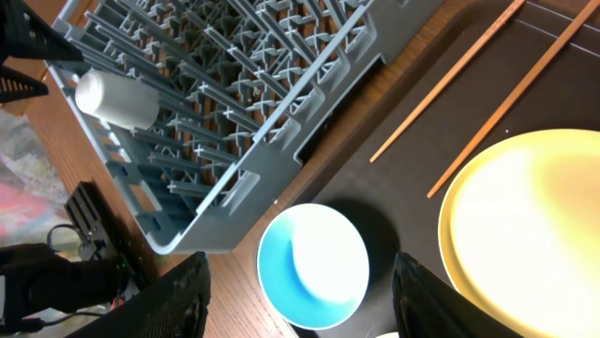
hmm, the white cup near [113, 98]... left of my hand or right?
left
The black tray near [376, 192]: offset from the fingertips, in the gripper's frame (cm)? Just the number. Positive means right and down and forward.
(+8.4, +9.0, +21.8)
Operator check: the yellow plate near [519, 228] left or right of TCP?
right
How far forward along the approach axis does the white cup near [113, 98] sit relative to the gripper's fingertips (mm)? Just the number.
319
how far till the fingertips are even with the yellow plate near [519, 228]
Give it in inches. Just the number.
6.0
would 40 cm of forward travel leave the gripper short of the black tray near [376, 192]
No
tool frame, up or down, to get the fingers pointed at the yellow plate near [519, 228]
down
